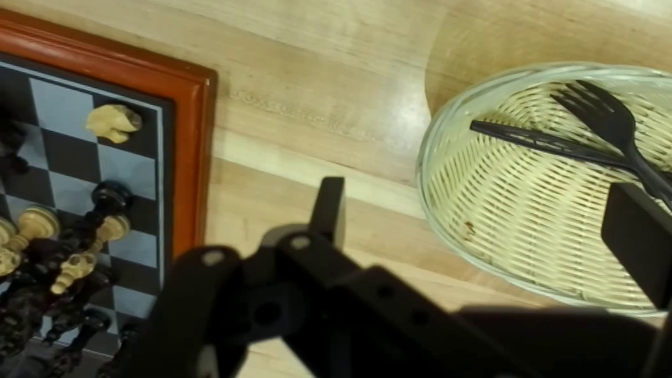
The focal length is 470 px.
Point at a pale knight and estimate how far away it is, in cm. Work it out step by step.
Location: (113, 123)
Opposite edges: (89, 113), (137, 131)
Span in pixels = √((137 - 89)² + (131 - 113)²) = 51 px
Real span ≈ 3.2 cm
Distance = focal length × real span / span in pixels = 470 × 3.2 / 51 = 29.5 cm
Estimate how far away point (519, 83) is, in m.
0.249
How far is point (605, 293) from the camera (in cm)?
31.1
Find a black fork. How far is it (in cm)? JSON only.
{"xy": [613, 121], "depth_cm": 28.0}
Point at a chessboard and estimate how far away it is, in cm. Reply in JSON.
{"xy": [192, 173], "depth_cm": 33.5}
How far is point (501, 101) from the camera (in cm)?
29.1
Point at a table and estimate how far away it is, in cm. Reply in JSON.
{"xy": [287, 75], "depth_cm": 30.0}
